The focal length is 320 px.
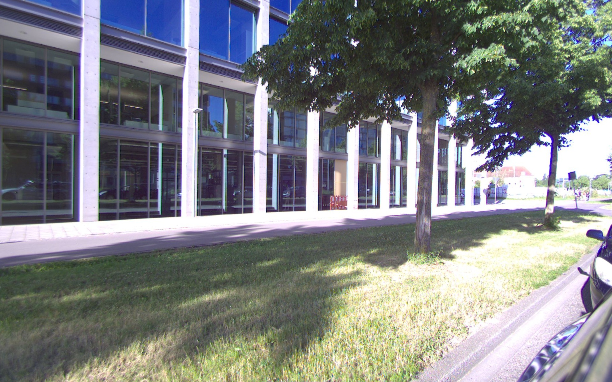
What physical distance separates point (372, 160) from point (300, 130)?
680cm

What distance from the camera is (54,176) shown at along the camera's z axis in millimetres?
12522

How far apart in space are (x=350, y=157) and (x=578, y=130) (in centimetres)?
1161

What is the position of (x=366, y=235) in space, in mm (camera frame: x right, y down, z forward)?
(1958, 1424, 9644)

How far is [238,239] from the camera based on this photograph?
29.4ft

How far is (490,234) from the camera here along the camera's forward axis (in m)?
10.1

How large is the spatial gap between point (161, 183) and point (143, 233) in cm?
643

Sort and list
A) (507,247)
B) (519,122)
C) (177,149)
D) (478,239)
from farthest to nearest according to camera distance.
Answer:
(177,149), (519,122), (478,239), (507,247)

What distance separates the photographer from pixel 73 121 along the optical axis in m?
12.8

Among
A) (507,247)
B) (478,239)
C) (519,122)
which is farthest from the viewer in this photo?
(519,122)

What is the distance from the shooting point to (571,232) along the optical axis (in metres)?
10.7

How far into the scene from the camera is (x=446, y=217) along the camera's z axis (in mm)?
16880

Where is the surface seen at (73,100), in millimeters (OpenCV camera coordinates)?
(-9277, -3421, 12874)

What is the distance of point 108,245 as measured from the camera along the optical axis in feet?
24.9

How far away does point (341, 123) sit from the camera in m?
8.97

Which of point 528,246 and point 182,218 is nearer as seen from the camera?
point 528,246

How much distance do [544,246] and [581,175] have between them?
21792 millimetres

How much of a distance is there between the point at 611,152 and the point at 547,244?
4528 centimetres

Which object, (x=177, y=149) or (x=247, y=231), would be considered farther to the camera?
(x=177, y=149)

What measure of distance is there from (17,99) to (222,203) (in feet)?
46.3

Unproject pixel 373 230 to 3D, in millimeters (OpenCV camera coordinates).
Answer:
(2432, 1422, 10772)

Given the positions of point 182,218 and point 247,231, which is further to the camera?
point 182,218

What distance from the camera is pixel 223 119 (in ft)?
55.9
